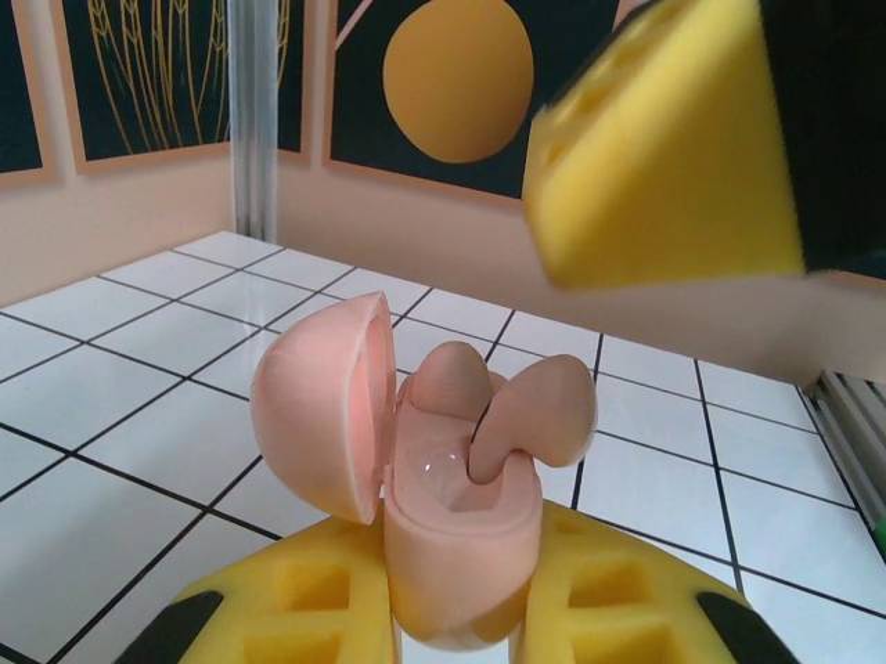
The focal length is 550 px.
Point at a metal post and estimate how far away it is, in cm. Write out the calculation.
Position in the image: (256, 111)
Edge pixels: (229, 121), (277, 121)
Size in the image = 277 - 229 = 48 px
True size ≈ 5.9 cm
Depth = focal length · true size / size in the image = 550 · 5.9 / 48 = 67.6 cm
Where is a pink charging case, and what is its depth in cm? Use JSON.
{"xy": [457, 533], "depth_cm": 6.7}
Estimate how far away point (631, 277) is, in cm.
8.2
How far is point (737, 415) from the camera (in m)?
0.491
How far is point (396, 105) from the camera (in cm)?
65.0
